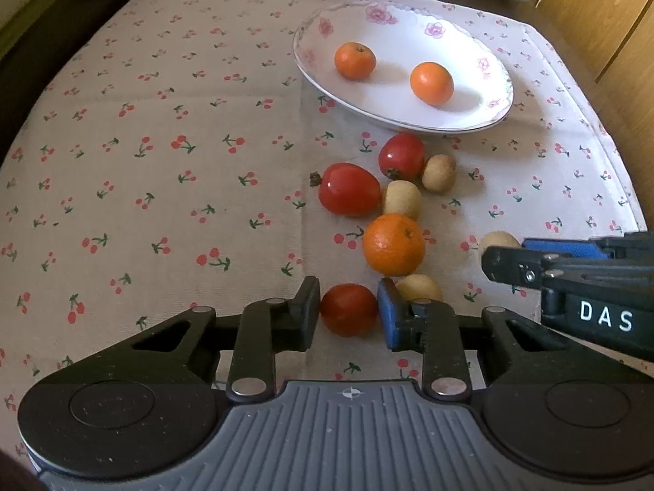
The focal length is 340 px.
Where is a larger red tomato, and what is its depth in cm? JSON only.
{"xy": [349, 189], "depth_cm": 18.7}
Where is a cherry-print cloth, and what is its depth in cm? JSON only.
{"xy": [148, 173], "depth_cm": 19.3}
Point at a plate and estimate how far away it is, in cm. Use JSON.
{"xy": [316, 37], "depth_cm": 26.0}
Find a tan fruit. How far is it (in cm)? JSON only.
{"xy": [439, 172], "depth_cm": 20.7}
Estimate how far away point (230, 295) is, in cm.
16.7
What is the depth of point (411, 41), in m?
0.300
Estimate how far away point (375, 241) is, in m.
0.172
